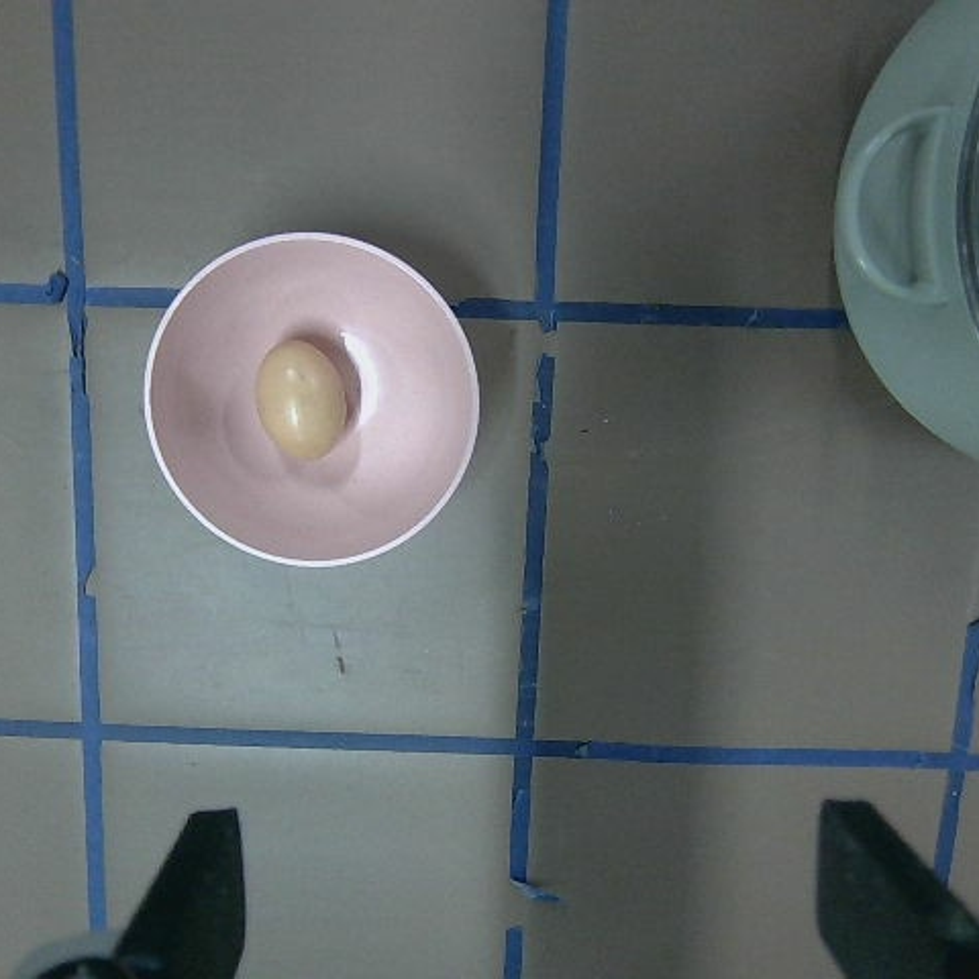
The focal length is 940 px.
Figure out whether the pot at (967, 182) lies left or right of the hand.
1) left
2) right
2

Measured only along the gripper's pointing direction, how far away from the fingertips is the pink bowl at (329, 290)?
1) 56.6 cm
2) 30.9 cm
2

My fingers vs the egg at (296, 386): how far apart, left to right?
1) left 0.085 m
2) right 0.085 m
1

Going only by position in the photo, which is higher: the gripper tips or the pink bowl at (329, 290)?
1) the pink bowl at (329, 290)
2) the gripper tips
1

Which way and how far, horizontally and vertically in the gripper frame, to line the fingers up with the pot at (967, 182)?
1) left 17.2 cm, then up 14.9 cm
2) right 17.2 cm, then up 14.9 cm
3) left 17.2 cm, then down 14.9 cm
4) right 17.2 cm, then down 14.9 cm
2

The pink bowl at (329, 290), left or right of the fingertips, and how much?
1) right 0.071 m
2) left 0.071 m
2

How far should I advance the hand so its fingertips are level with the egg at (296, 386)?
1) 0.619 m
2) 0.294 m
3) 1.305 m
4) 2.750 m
2

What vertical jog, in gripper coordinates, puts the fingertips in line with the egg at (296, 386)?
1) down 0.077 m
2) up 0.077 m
2

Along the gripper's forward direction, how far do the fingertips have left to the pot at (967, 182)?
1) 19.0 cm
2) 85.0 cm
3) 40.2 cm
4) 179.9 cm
1

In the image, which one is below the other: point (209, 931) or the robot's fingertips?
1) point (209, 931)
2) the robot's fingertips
1

